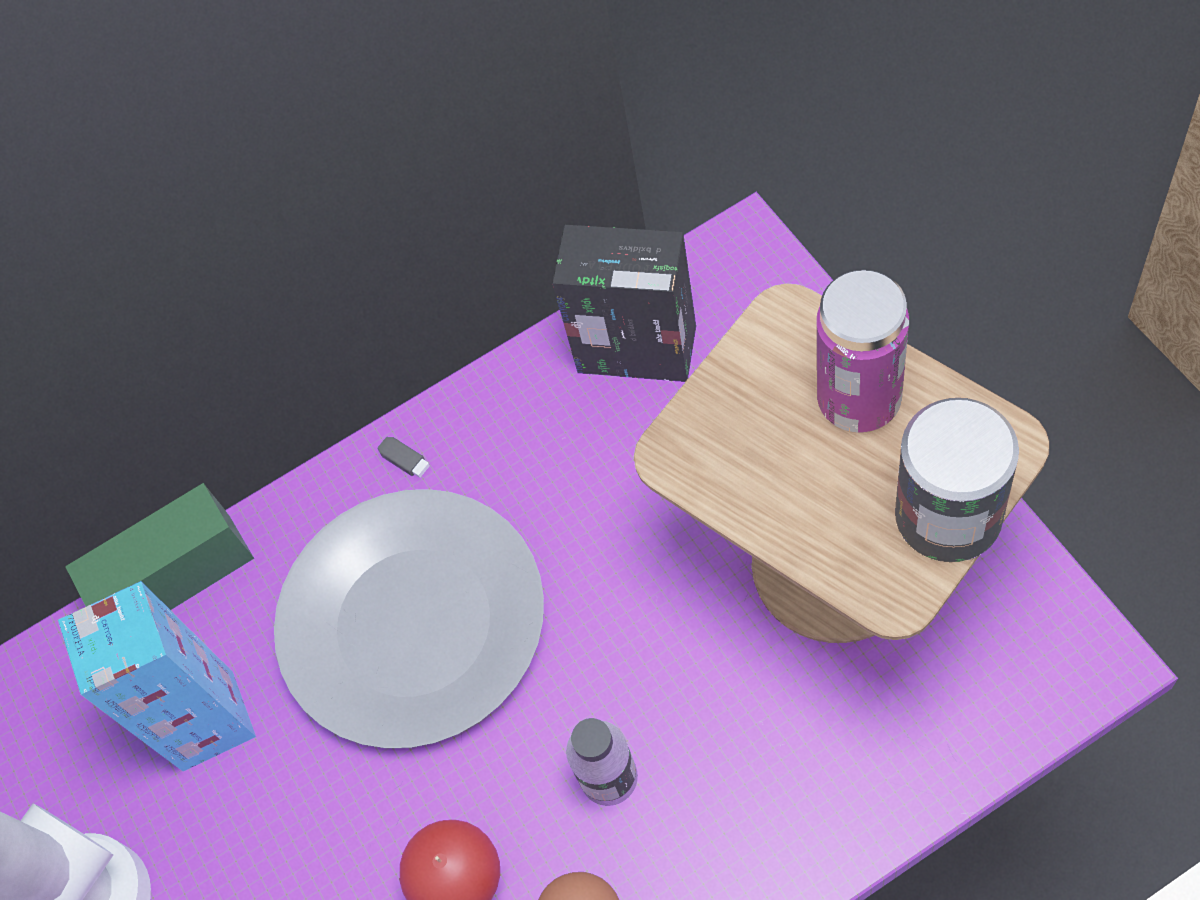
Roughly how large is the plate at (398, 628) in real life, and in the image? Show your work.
Physical span: about 23.1 cm
Edge pixels: (311, 716), (506, 520)
Span in the image = sqrt((506 - 311)^2 + (716 - 520)^2) = 276 px
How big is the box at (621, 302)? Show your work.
Physical span: about 12.4 cm
Edge pixels: (556, 298), (693, 307)
Span in the image = sqrt((693 - 556)^2 + (307 - 298)^2) = 137 px
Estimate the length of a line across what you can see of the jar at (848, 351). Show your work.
Physical span: about 5.9 cm
Edge pixels: (817, 351), (906, 351)
Span in the image = 906 - 817 = 89 px
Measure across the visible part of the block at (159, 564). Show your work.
Physical span: about 8.2 cm
Edge pixels: (135, 524), (182, 601)
Span in the image = sqrt((182 - 135)^2 + (601 - 524)^2) = 90 px
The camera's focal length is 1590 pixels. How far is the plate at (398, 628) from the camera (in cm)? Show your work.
Depth = focal length * physical span / span in the image = 1590 * 23.1 / 276 = 133.1 cm
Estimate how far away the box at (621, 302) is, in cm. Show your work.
Depth = focal length * physical span / span in the image = 1590 * 12.4 / 137 = 143.9 cm
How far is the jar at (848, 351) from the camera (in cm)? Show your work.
Depth = focal length * physical span / span in the image = 1590 * 5.9 / 89 = 105.4 cm
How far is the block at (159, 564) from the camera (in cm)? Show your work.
Depth = focal length * physical span / span in the image = 1590 * 8.2 / 90 = 144.9 cm
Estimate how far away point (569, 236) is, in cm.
133.8
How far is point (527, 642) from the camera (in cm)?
132.2
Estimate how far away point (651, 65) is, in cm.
270.7
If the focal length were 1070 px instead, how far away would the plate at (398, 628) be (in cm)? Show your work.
Depth = focal length * physical span / span in the image = 1070 * 23.1 / 276 = 89.6 cm
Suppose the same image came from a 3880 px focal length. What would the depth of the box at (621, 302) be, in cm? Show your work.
Depth = focal length * physical span / span in the image = 3880 * 12.4 / 137 = 351.2 cm
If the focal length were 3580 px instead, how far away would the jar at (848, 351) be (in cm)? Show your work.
Depth = focal length * physical span / span in the image = 3580 * 5.9 / 89 = 237.3 cm
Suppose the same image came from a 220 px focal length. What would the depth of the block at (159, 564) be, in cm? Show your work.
Depth = focal length * physical span / span in the image = 220 * 8.2 / 90 = 20.0 cm
